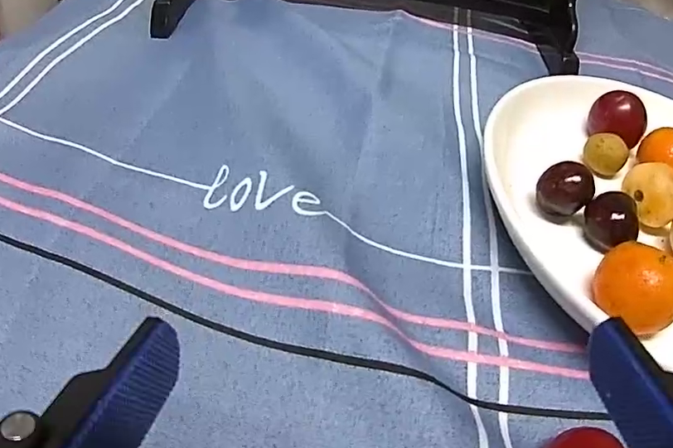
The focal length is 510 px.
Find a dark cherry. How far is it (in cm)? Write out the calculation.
Pixel: (568, 182)
Opposite edges: (542, 210), (586, 167)
Size in pixels = sqrt((586 - 542)^2 + (210 - 167)^2) = 62 px
Real size ≈ 3.2 cm
Distance from the camera = focal length * real size / size in pixels = 510 * 3.2 / 62 = 26.3 cm
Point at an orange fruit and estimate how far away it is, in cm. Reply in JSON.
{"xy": [636, 279], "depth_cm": 19.4}
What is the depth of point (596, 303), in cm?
20.8
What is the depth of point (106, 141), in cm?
26.1
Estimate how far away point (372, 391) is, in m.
0.178
